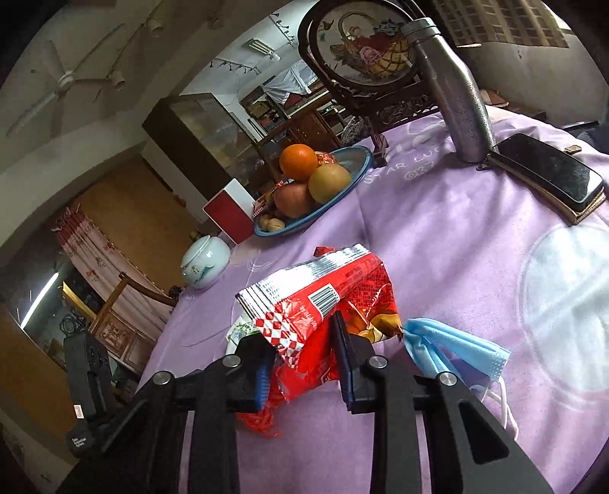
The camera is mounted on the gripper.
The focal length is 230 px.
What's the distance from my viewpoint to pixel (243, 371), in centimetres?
7.6 centimetres

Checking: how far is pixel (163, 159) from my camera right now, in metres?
2.208 metres

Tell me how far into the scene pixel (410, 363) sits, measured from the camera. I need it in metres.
0.149 metres

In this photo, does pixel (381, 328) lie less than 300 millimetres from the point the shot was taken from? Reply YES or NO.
YES

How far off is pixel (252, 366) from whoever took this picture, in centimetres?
7.9 centimetres

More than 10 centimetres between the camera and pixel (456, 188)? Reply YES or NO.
YES

